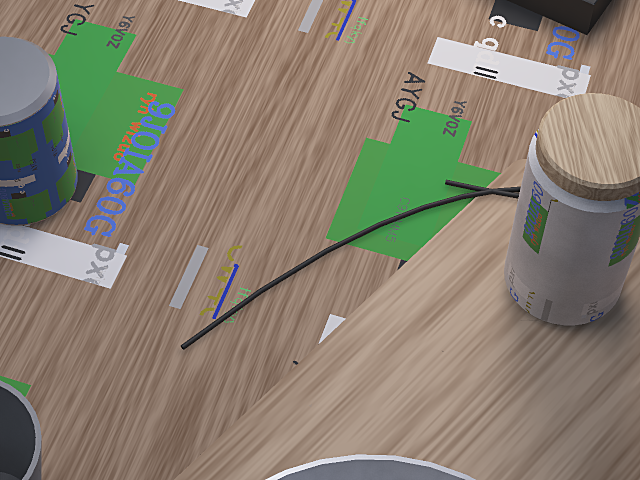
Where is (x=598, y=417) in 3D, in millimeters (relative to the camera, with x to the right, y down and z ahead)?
(170, 108, 865)

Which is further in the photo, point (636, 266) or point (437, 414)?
point (636, 266)

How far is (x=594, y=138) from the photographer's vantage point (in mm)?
804

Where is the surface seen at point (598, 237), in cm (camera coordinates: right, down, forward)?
(16.1, -0.1, 81.8)

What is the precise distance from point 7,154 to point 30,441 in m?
0.193

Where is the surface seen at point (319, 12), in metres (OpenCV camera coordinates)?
(0.000, -0.170, 1.060)

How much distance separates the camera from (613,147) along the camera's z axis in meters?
0.800

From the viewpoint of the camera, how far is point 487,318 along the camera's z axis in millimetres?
906

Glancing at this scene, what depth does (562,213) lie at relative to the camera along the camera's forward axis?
0.809 meters

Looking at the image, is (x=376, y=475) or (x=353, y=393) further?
(x=353, y=393)

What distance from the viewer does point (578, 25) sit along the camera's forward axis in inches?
41.20

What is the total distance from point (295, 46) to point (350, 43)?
1.60 inches

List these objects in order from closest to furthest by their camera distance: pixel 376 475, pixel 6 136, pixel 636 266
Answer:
pixel 376 475 → pixel 6 136 → pixel 636 266

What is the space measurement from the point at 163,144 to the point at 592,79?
1.025 ft

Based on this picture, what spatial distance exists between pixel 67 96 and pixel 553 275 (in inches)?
14.80

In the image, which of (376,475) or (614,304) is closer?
(376,475)

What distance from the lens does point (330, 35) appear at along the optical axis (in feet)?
3.434

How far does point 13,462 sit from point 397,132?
0.354 metres

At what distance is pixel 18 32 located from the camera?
3.426 feet

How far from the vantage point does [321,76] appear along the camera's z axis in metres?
1.023

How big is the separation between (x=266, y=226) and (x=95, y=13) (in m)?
0.235

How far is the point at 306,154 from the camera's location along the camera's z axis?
0.981 m

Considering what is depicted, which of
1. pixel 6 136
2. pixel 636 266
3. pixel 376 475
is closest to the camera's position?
pixel 376 475
